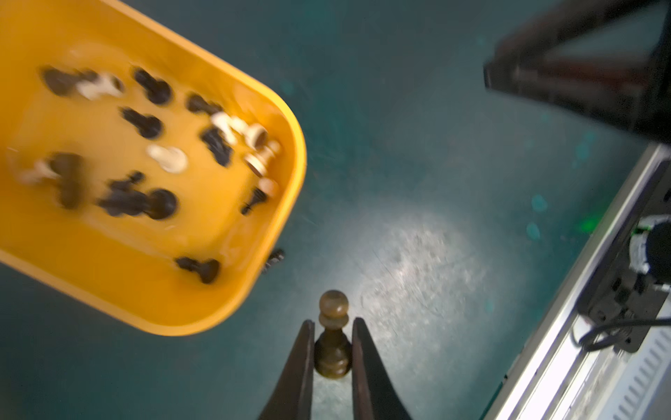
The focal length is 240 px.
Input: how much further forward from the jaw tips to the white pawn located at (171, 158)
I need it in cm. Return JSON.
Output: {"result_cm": 13.1}
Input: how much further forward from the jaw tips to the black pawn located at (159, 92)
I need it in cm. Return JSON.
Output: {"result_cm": 15.9}
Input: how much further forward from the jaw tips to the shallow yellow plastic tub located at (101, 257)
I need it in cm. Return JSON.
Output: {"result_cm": 7.6}
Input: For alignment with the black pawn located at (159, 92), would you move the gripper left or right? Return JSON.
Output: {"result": "left"}
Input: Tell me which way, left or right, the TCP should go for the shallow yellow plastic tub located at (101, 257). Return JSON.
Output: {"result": "left"}
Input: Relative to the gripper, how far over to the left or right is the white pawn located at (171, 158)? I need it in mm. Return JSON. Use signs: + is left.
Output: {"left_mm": 136}
